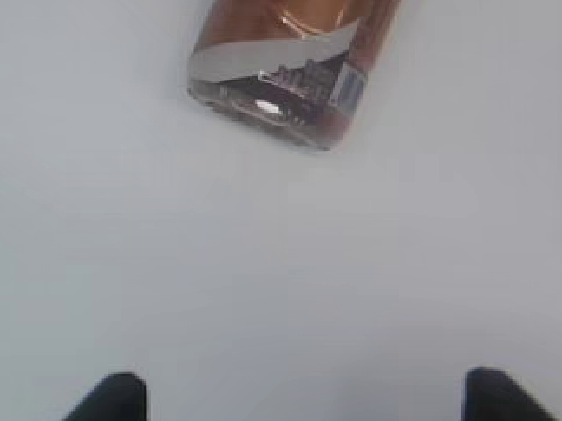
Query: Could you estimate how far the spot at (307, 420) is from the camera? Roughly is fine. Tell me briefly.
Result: Around 317 mm.
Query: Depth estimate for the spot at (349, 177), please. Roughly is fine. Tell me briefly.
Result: It's roughly 316 mm from the lens.
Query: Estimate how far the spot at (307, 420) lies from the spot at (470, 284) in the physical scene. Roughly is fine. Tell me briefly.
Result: Close to 79 mm.
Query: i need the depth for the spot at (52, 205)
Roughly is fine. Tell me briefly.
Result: Depth: 313 mm.
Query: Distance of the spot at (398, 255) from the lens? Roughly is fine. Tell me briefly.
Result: The spot at (398, 255) sits about 317 mm away.
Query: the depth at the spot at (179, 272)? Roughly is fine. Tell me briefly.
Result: Close to 315 mm.
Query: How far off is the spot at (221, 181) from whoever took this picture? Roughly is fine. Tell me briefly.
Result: It's roughly 315 mm from the lens.
